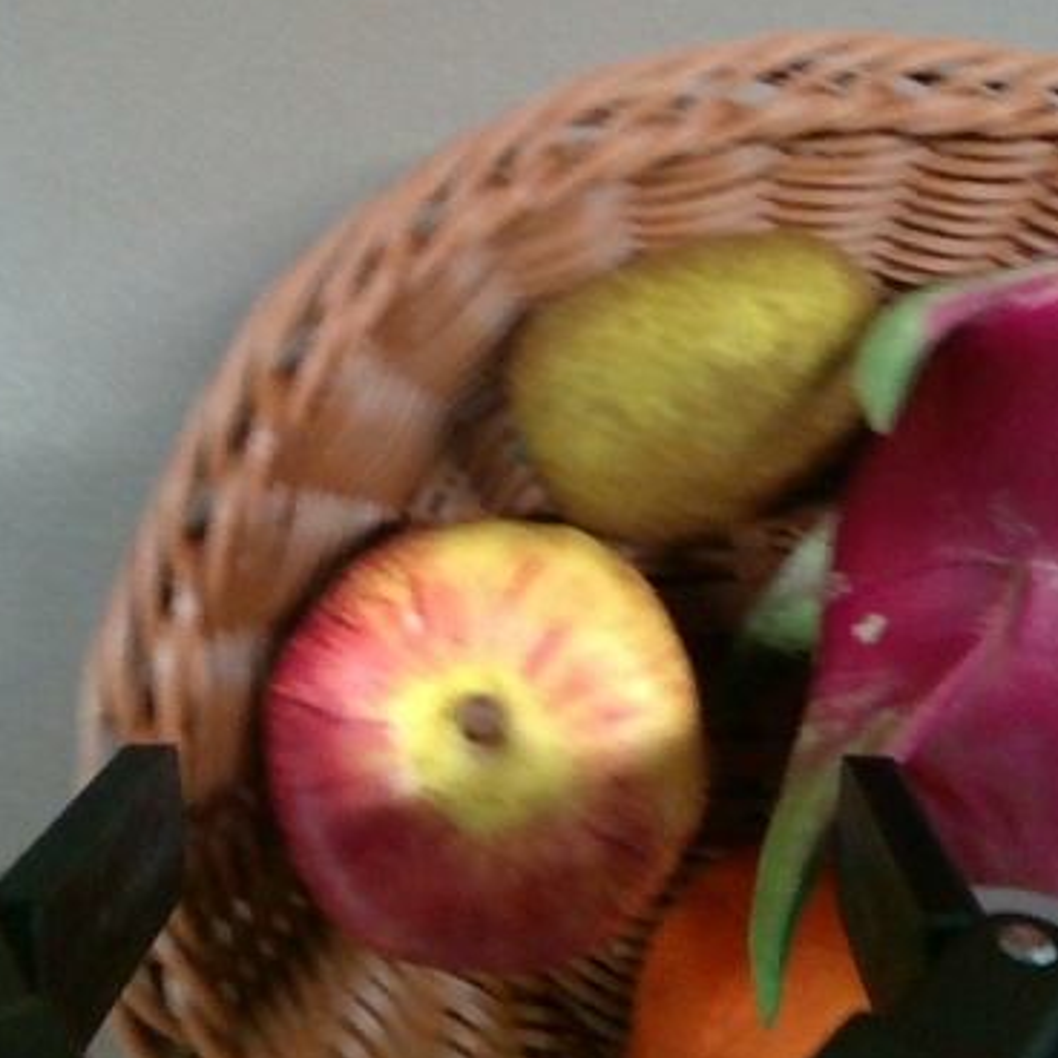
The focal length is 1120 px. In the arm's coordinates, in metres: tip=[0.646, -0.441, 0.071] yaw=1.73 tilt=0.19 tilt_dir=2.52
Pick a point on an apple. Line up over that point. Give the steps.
Apple: at (481, 740)
Where the gripper would land: (511, 819)
Gap right in the image ≈ -0.004 m
Gap up in the image ≈ 0.012 m
Image right, in the arm's axes = (cos(yaw), sin(yaw)) = (cos(1.73), sin(1.73)) = (-0.159, 0.987)
Image up, in the arm's axes = (-sin(yaw), cos(yaw)) = (-0.987, -0.159)
Move = gap right · image right + gap up · image up = -0.004 · (-0.159, 0.987) + 0.012 · (-0.987, -0.159) = (-0.011, -0.006) m
New position = tip + move = (0.646, -0.441) + (-0.011, -0.006) = (0.635, -0.447) m
Length of the move = √((-0.011)² + (-0.006)²) = 0.013 m
Lined up already (within 0.02 m)? 0.013 < 0.02, so yes
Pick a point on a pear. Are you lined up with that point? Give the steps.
Pear: at (688, 383)
Where the gripper would land: (511, 819)
Gap right in the image ≈ 0.030 m
Gap up in the image ≈ 0.064 m
Image right, in the arm's axes = (cos(yaw), sin(yaw)) = (cos(1.73), sin(1.73)) = (-0.159, 0.987)
Image up, in the arm's axes = (-sin(yaw), cos(yaw)) = (-0.987, -0.159)
Move = gap right · image right + gap up · image up = 0.030 · (-0.159, 0.987) + 0.064 · (-0.987, -0.159) = (-0.068, 0.019) m
New position = tip + move = (0.646, -0.441) + (-0.068, 0.019) = (0.578, -0.422) m
Length of the move = √((-0.068)² + 0.019²) = 0.071 m
Lined up (within 0.02 m)? 0.071 ≥ 0.02, so no
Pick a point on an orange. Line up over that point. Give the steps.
Orange: at (731, 1004)
Where the gripper would land: (511, 819)
Gap right in the image ≈ 0.035 m
Gap up in the image ≈ -0.036 m
Image right, in the arm's axes = (cos(yaw), sin(yaw)) = (cos(1.73), sin(1.73)) = (-0.159, 0.987)
Image up, in the arm's axes = (-sin(yaw), cos(yaw)) = (-0.987, -0.159)
Move = gap right · image right + gap up · image up = 0.035 · (-0.159, 0.987) + (-0.036) · (-0.987, -0.159) = (0.030, 0.040) m
New position = tip + move = (0.646, -0.441) + (0.030, 0.040) = (0.676, -0.401) m
Length of the move = √(0.030² + 0.040²) = 0.050 m
Lined up already (within 0.02 m)? 0.050 ≥ 0.02, so no
